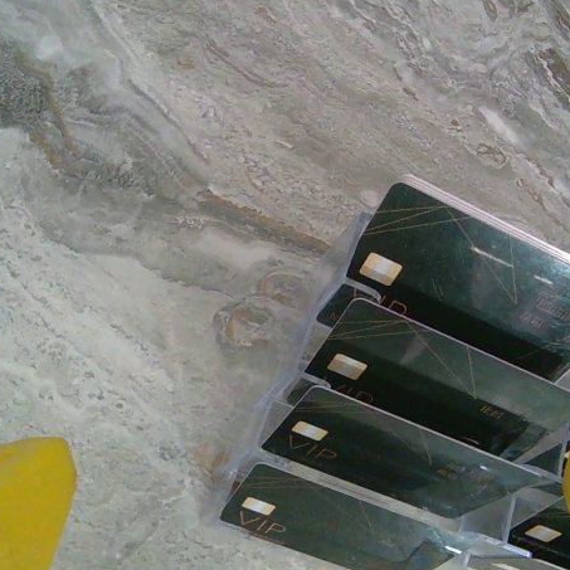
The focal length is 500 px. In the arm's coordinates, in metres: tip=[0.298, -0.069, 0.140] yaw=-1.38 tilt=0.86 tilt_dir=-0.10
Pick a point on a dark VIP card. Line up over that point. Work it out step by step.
Dark VIP card: at (335, 435)
Going straight down, the gripper lands at: (241, 467)
Error right in the image ≈ 0.031 m
Error up in the image ≈ 0.010 m
Image right, in the arm's axes = (cos(yaw), sin(yaw)) = (cos(-1.38), sin(-1.38)) = (0.190, -0.982)
Image up, in the arm's axes = (-sin(yaw), cos(yaw)) = (0.982, 0.190)
Move = error right · image right + error up · image up = 0.031 · (0.190, -0.982) + 0.010 · (0.982, 0.190) = (0.016, -0.029) m
Goal = tip + move = (0.298, -0.069) + (0.016, -0.029) = (0.314, -0.098) m
Distance to move = √(0.016² + (-0.029)²) = 0.033 m
Lined up already (within 0.02 m)? 0.033 ≥ 0.02, so no
